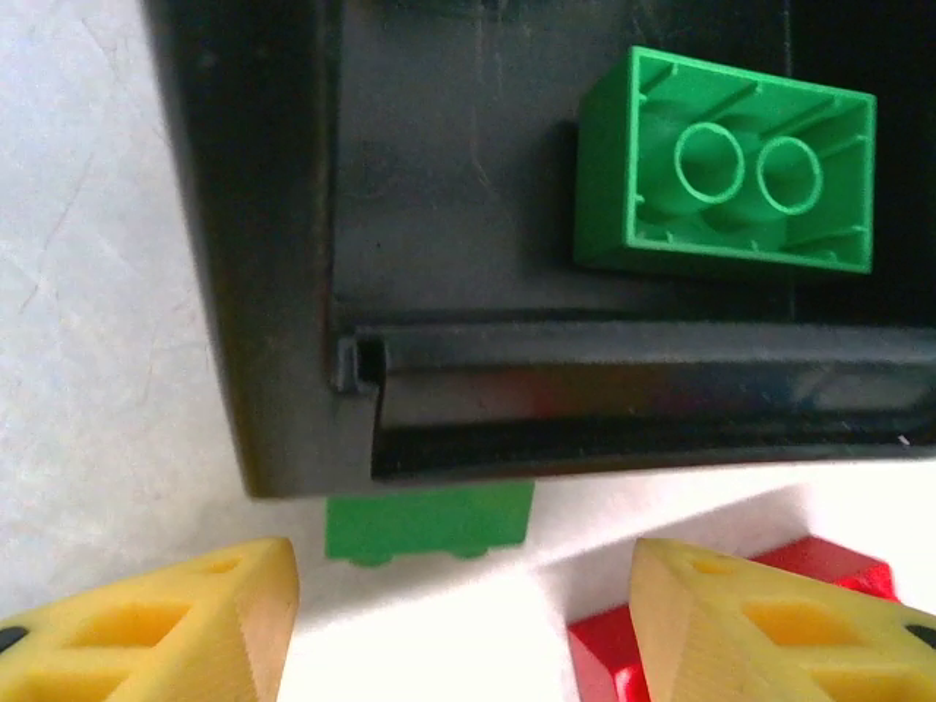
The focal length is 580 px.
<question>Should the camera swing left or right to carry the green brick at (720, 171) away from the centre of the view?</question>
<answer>Left</answer>
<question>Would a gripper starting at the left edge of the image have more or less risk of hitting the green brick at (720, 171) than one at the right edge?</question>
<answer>Less</answer>
